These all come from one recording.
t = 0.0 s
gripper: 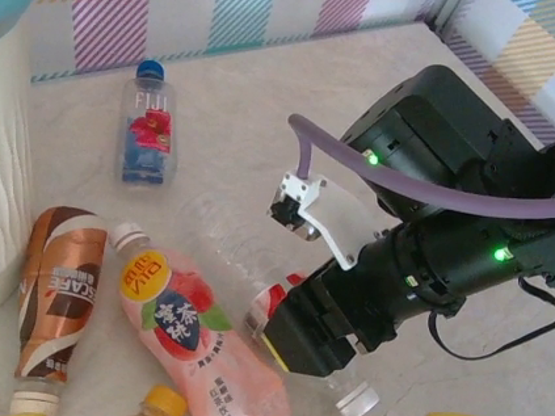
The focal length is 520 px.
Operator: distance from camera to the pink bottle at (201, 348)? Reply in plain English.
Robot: The estimated depth of the pink bottle at (201, 348) from the camera is 369 millimetres.
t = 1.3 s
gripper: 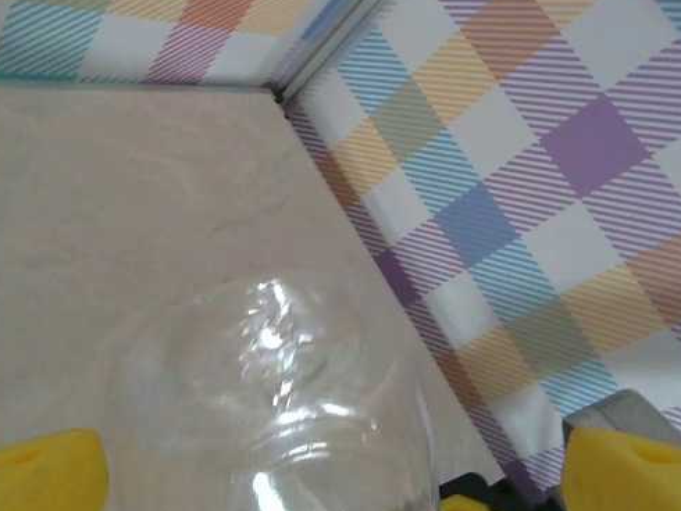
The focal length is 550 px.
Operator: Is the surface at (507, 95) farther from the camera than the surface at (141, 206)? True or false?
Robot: true
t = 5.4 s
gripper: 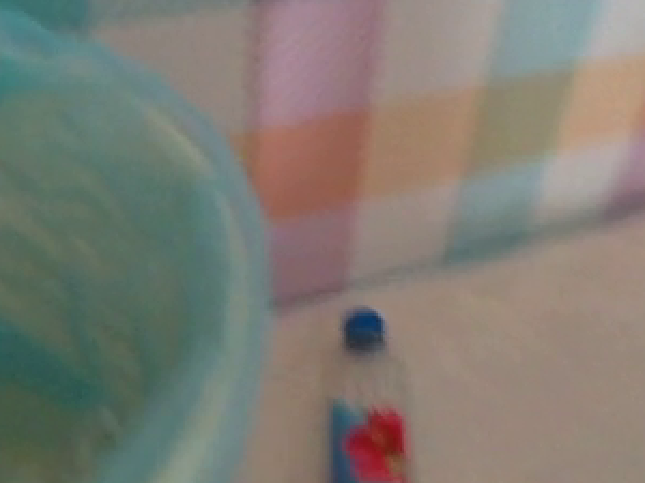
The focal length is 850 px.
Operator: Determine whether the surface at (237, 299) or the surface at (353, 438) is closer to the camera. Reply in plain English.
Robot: The surface at (237, 299) and the surface at (353, 438) differ in depth, and the closer of them is the surface at (237, 299).
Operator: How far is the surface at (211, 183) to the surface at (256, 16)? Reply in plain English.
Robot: The Euclidean distance from the surface at (211, 183) to the surface at (256, 16) measures 219 millimetres.
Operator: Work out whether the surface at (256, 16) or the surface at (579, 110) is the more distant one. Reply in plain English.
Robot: From the camera's viewpoint, the farther of the surface at (256, 16) and the surface at (579, 110) is the surface at (579, 110).
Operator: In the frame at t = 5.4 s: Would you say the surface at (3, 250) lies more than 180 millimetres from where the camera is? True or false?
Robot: true
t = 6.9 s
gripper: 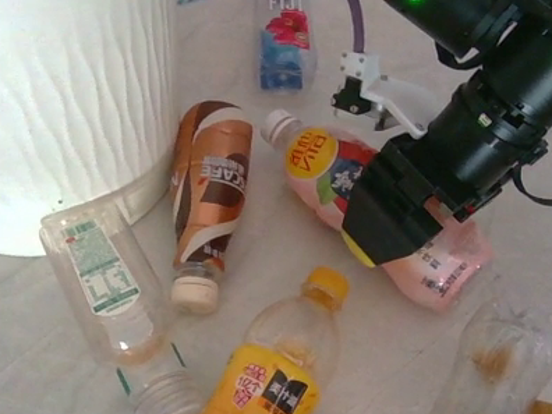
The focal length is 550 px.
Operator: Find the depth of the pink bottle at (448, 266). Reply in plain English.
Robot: The picture puts the pink bottle at (448, 266) at a depth of 360 millimetres.
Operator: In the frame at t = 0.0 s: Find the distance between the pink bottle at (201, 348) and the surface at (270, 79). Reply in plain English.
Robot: The straight-line distance between the pink bottle at (201, 348) and the surface at (270, 79) is 406 millimetres.
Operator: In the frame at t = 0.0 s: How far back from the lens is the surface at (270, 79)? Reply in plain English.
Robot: From the lens, the surface at (270, 79) is about 672 millimetres away.
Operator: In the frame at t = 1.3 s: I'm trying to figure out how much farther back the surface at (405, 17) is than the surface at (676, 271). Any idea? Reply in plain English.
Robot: The camera's distance to the surface at (405, 17) is greater than its distance to the surface at (676, 271) by 119 millimetres.
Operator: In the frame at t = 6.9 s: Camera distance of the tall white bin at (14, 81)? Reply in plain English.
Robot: From the look of it, the tall white bin at (14, 81) is 272 millimetres from the camera.
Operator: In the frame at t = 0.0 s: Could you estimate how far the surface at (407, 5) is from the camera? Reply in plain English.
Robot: From where the picture was taken, the surface at (407, 5) is about 854 millimetres away.
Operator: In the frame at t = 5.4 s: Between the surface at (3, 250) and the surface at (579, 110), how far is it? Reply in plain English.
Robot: The actual distance between the surface at (579, 110) and the surface at (3, 250) is close to 450 millimetres.
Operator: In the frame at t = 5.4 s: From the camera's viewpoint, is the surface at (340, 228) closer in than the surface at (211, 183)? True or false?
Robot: false
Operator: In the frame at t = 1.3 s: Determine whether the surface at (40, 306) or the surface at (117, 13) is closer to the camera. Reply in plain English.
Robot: Weighing the surface at (40, 306) against the surface at (117, 13) for camera distance, the nearer is the surface at (40, 306).
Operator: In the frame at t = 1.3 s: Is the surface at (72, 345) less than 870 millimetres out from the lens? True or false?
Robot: true
